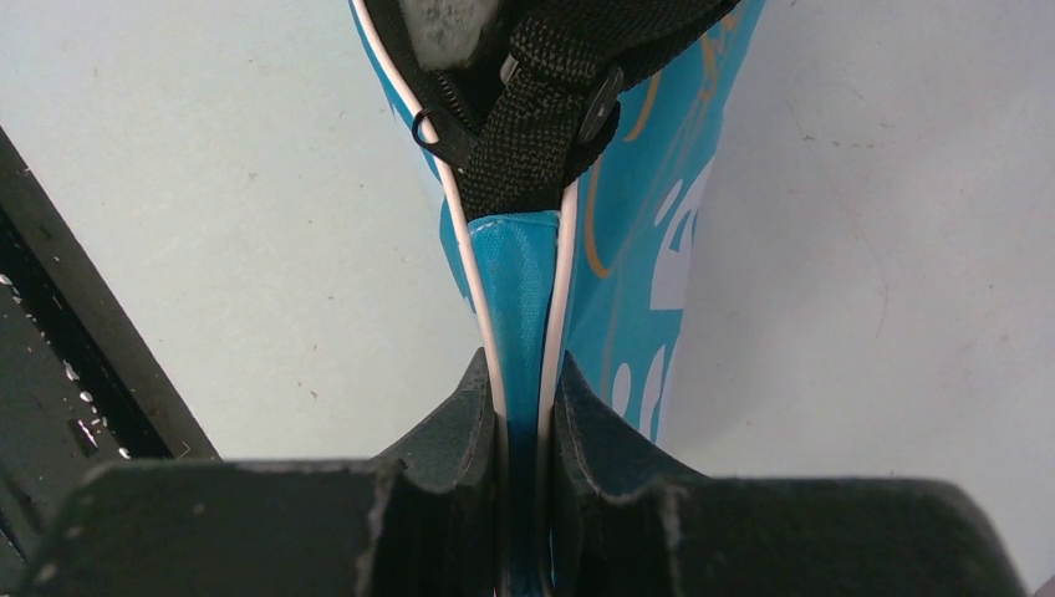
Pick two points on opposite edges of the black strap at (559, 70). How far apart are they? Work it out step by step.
True size ≈ 2.5 cm
Edges: (514, 31), (617, 121)
Apparent size = √((617 - 514)² + (121 - 31)²) = 137 px
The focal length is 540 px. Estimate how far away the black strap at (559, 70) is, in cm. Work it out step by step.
Distance from the camera = focal length × true size / apparent size = 540 × 2.5 / 137 = 9.9 cm
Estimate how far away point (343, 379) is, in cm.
28.8
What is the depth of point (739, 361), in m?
0.335
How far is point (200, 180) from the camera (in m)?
0.273
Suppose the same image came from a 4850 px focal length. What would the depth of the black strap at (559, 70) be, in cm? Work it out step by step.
Distance from the camera = focal length × true size / apparent size = 4850 × 2.5 / 137 = 88.5 cm
